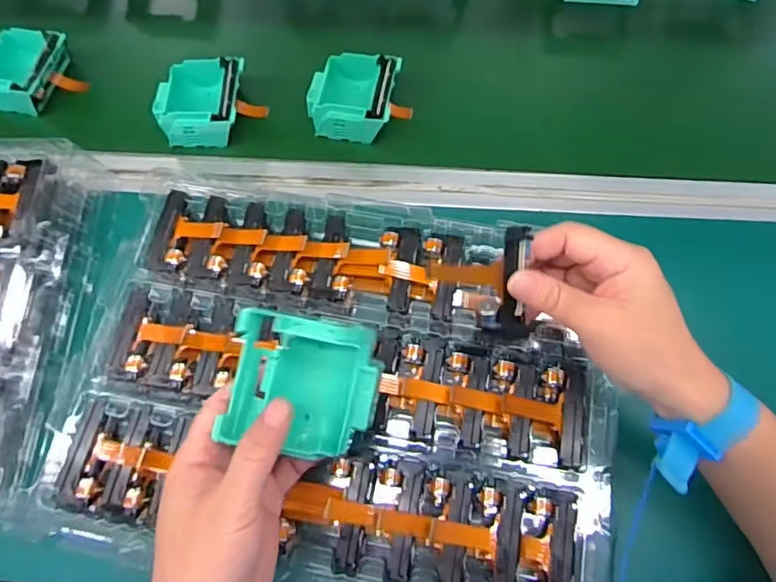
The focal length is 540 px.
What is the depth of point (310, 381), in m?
0.29
